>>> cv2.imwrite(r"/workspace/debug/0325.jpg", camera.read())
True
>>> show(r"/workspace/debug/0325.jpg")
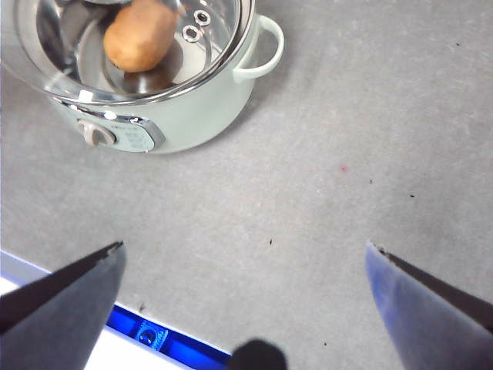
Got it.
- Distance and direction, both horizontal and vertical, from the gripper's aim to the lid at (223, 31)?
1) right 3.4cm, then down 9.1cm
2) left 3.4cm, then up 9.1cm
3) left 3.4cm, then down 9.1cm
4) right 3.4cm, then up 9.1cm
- 2)
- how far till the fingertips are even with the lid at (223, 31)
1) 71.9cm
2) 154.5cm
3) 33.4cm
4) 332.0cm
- 3)
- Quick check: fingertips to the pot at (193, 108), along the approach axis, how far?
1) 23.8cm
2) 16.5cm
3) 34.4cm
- 1)
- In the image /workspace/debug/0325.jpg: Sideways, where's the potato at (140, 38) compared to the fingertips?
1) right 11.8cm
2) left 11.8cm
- 2)
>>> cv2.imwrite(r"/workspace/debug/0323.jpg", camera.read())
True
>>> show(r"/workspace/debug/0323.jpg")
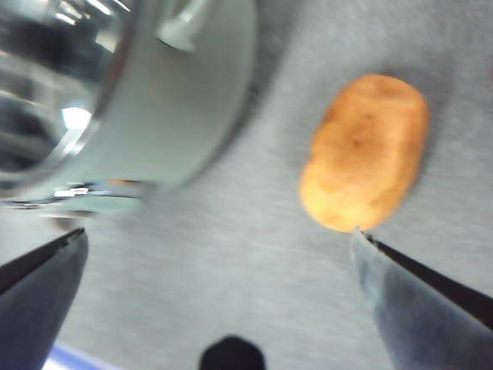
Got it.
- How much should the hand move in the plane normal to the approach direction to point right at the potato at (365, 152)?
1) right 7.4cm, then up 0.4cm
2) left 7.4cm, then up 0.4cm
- 1)
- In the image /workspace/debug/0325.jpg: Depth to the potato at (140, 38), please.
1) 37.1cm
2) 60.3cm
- 1)
